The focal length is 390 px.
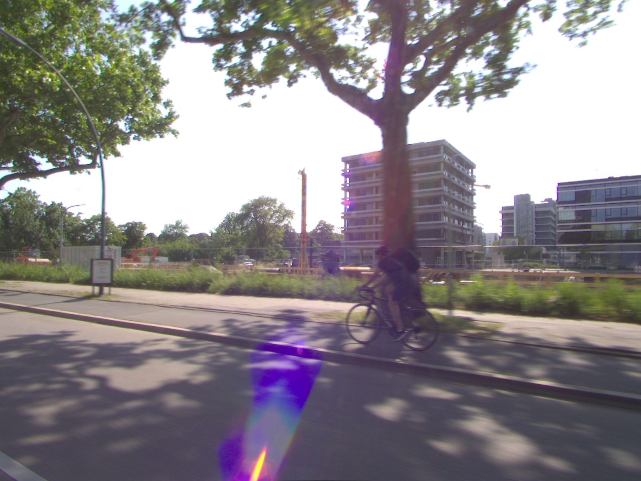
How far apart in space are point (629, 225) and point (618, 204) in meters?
4.31

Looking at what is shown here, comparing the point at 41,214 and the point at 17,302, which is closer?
the point at 17,302

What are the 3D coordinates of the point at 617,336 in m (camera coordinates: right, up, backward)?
(5.57, -1.74, -7.35)

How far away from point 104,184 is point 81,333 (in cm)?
822

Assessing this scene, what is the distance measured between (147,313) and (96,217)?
2994 inches

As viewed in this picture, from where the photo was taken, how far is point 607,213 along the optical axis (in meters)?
75.2

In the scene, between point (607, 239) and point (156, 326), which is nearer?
point (156, 326)

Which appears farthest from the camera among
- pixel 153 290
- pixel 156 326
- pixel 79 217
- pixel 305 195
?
pixel 79 217

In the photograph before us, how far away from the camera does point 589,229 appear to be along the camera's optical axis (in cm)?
7644

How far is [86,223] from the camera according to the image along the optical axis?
248 ft

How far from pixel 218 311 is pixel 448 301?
645 centimetres

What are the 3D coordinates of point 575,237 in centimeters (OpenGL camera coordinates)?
(5050, 53, -7789)

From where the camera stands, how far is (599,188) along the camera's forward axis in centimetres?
7590

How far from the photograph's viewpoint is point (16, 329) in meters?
8.85

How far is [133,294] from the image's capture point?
51.3 ft

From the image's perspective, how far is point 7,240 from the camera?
62.0 metres

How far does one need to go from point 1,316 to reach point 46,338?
4.85m

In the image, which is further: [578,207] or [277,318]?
[578,207]

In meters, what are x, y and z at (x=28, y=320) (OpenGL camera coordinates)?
(-7.63, -2.02, -10.24)

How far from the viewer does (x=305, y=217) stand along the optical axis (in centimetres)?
6645

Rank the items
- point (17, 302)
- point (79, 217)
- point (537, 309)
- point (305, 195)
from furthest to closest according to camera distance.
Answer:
point (79, 217)
point (305, 195)
point (17, 302)
point (537, 309)

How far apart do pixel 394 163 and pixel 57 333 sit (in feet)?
26.5

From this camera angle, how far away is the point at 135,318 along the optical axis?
32.6 ft
